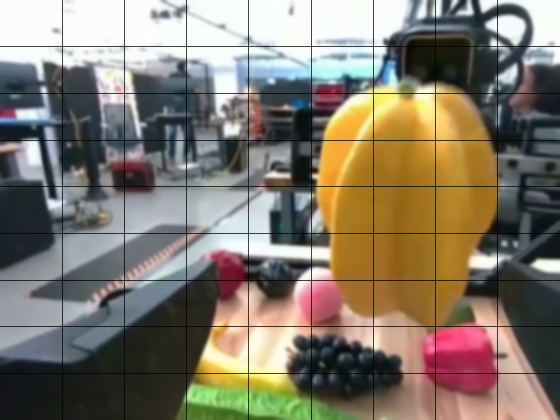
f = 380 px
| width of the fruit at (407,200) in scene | 2.5 in |
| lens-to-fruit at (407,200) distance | 4.7 in |
